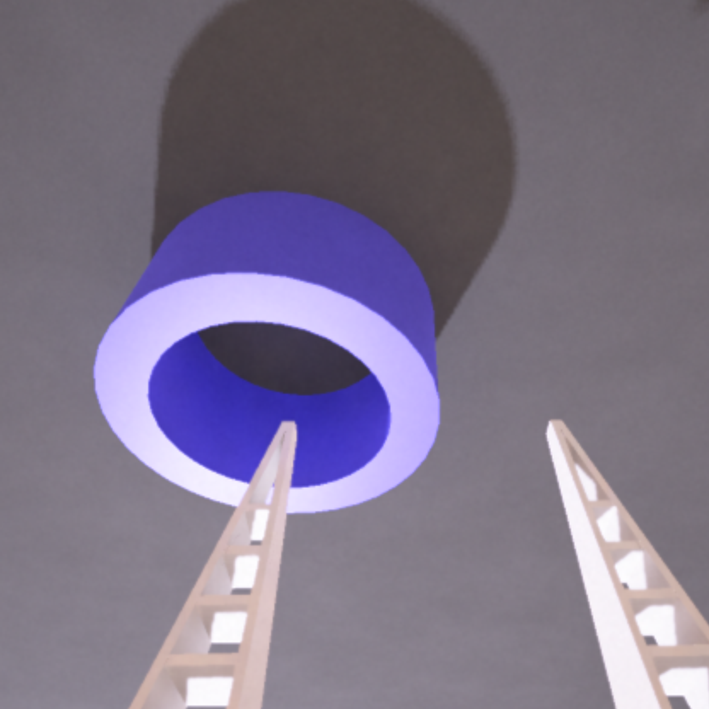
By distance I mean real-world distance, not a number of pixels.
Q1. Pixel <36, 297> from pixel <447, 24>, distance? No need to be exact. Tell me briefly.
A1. Straight line: 0.17m.

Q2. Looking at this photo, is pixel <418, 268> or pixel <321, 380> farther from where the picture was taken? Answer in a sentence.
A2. Pixel <321, 380> lies farther out.

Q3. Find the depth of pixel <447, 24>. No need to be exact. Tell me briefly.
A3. 0.15m or so.

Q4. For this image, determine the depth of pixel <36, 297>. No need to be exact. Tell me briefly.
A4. Somewhere near 0.22m.

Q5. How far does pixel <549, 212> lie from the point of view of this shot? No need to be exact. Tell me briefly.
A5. 0.18m or so.

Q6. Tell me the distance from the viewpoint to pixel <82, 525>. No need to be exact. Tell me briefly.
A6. Close to 0.32m.

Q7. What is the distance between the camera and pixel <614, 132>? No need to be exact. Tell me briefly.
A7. About 0.16m.

